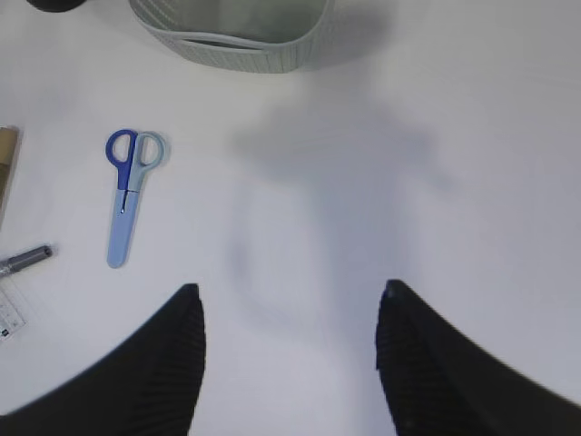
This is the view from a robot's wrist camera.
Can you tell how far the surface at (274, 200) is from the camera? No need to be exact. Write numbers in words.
forty centimetres
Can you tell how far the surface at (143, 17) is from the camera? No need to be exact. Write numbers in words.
thirty-four centimetres
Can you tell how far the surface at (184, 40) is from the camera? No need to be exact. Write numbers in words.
thirty-three centimetres
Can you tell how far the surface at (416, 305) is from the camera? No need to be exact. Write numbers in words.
ten centimetres
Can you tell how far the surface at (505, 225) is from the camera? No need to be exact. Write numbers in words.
thirty-eight centimetres
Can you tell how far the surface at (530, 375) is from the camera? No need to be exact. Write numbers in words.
thirty-seven centimetres
